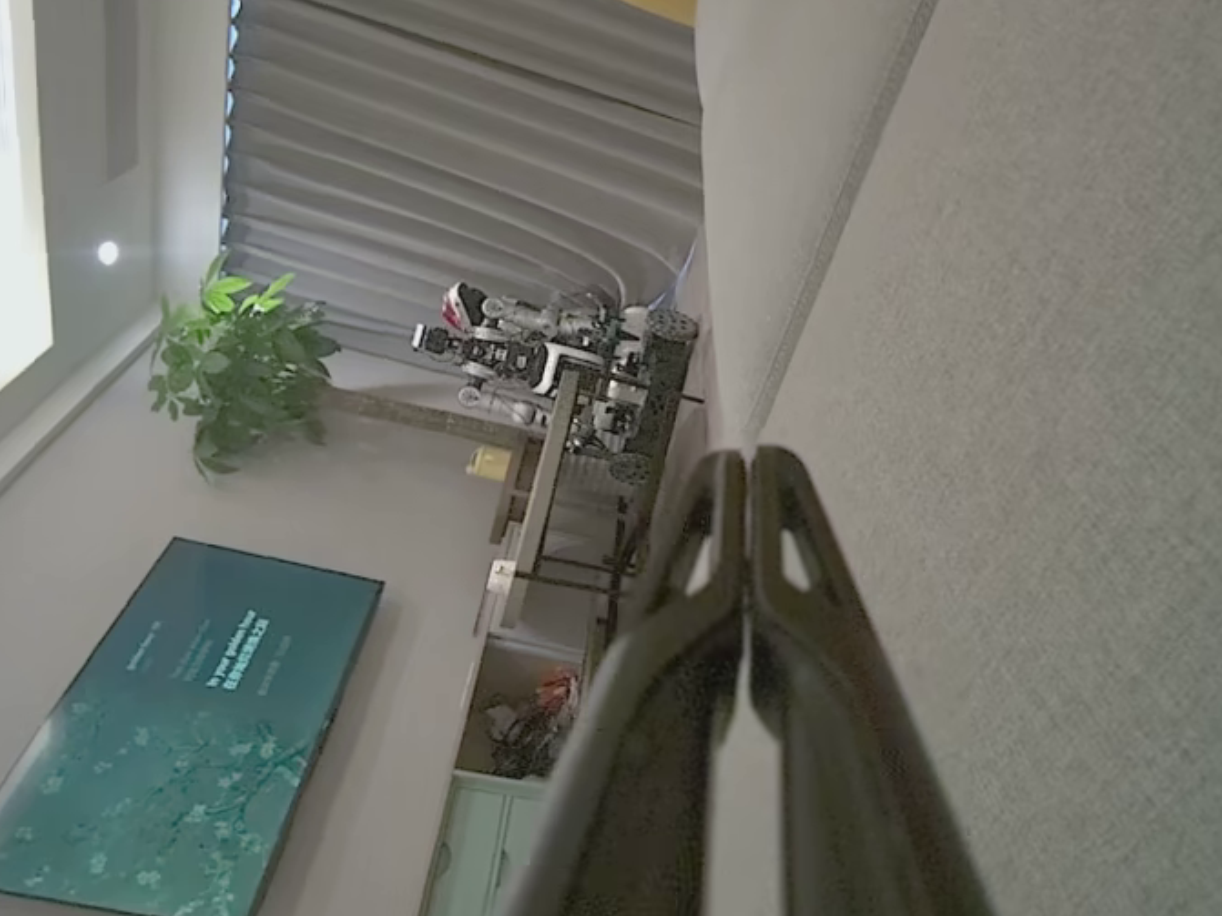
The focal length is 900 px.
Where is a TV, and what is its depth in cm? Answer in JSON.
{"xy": [130, 824], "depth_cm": 235.2}
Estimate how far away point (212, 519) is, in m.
3.315
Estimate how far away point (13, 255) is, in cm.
293.3
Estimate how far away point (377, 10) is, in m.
3.687
